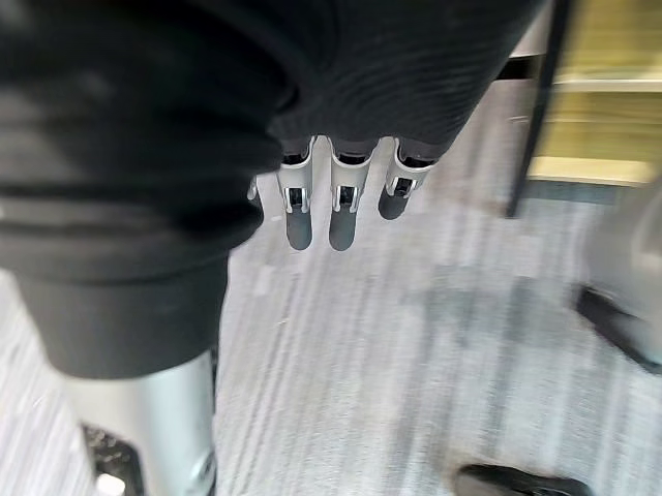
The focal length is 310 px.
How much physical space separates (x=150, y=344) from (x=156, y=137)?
0.108ft

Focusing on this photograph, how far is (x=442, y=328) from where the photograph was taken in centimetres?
54.9

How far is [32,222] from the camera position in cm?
4.3

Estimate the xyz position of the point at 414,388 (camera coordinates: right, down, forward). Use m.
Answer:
(0.159, 0.223, 0.542)

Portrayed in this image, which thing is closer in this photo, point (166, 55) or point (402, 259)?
point (166, 55)

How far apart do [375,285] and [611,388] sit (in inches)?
14.92

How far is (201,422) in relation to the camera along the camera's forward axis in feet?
0.20

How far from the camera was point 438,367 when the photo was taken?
53.6 cm

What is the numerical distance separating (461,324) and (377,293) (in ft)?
0.51

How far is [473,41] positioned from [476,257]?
1.843 ft

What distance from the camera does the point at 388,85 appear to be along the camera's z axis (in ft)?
0.20

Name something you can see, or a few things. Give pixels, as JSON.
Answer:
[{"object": "shoe rack", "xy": [607, 125]}]

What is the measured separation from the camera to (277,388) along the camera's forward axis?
0.63 metres

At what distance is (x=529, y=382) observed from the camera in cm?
48.7

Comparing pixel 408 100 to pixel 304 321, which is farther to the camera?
pixel 304 321

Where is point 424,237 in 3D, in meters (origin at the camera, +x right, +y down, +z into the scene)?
(0.195, -0.042, 0.598)

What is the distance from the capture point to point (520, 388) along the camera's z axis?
489 mm
